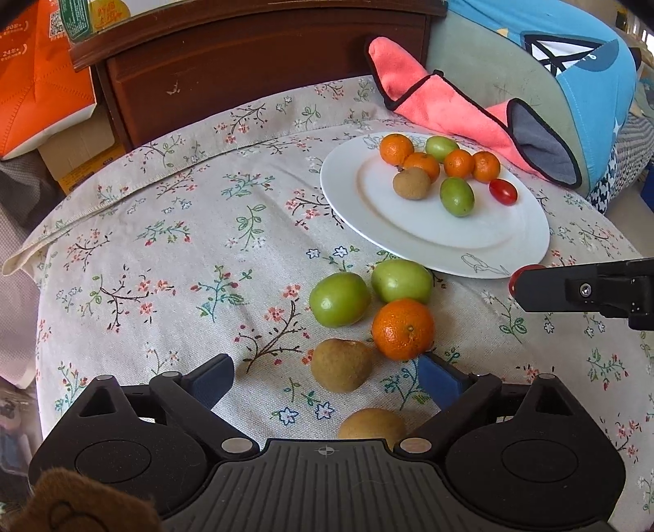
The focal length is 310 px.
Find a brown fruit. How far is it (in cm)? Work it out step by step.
Pixel: (341, 364)
Edge pixels: (311, 360), (371, 372)
Size in pixels = √((371 - 311)² + (372 - 360)²) = 61 px
Real size ≈ 2.9 cm
Distance = focal length · real size / size in pixels = 310 · 2.9 / 61 = 14.7 cm
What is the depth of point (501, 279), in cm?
19.0
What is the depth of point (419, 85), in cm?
33.2
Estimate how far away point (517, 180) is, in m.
0.255
